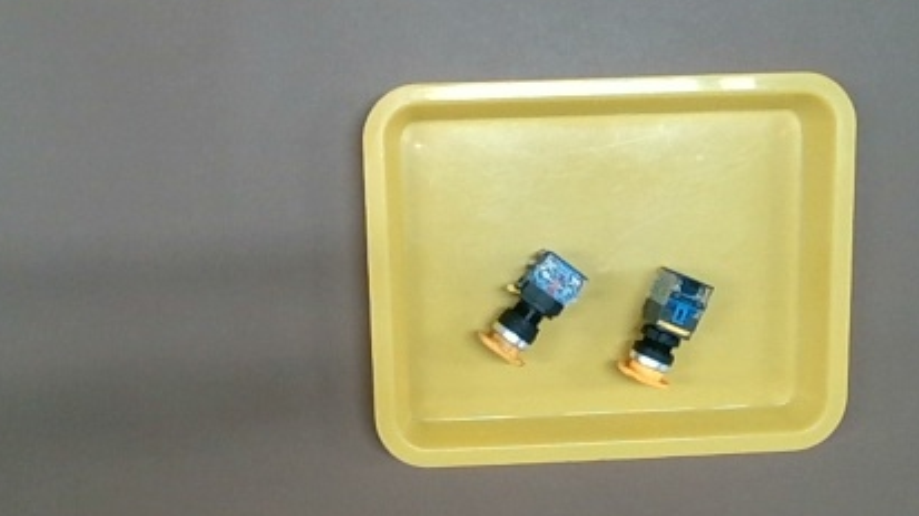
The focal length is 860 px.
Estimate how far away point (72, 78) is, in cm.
58.6
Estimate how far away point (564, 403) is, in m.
0.627
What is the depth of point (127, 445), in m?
0.622
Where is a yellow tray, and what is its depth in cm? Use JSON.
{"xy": [715, 179], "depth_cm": 60.7}
